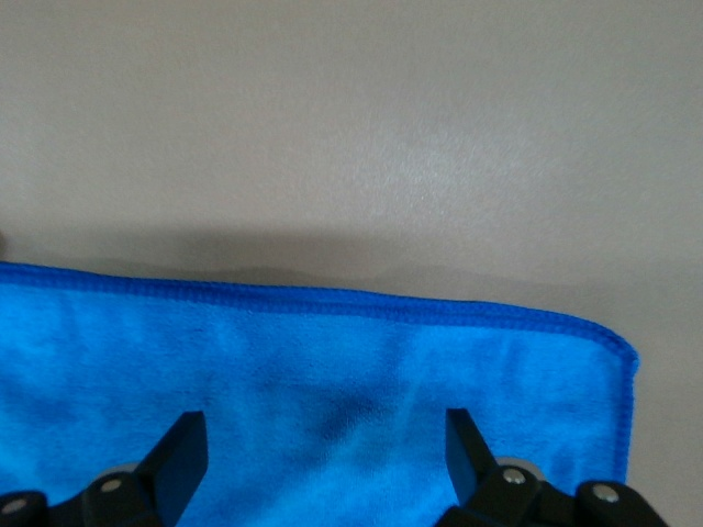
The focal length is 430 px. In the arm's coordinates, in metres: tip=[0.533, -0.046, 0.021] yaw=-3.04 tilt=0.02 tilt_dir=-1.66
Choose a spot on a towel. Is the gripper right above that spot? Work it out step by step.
Towel: pixel (328, 374)
Going straight down, the gripper lands at: (328, 401)
Error right in the picture ≈ 0.000 m
Error up in the picture ≈ 0.012 m
Picture right, in the arm's axes = (cos(yaw), sin(yaw)) = (cos(-3.04), sin(-3.04)) = (-0.995, -0.101)
Picture up, in the arm's axes = (-sin(yaw), cos(yaw)) = (0.101, -0.995)
Move = error right × picture right + error up × picture up = 0.000 × (-0.995, -0.101) + 0.012 × (0.101, -0.995) = (0.001, -0.012) m
Target = tip + move = (0.533, -0.046) + (0.001, -0.012) = (0.534, -0.058) m
Length of the move = √(0.001² + (-0.012)²) = 0.012 m
Lined up (within 0.02 m)? 0.012 < 0.02, so yes
